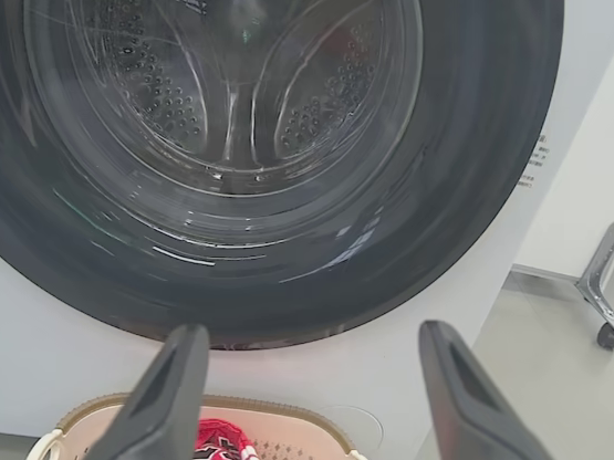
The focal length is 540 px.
please estimate depth for pixel <279, 273>
Give it in cm. Round it. Return JSON.
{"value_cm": 46}
Depth to pixel <242, 62>, please. Give it in cm. Round it. Return JSON.
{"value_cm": 46}
distance camera pixel <381, 290>
Give it in cm. Round it. Return JSON.
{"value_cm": 45}
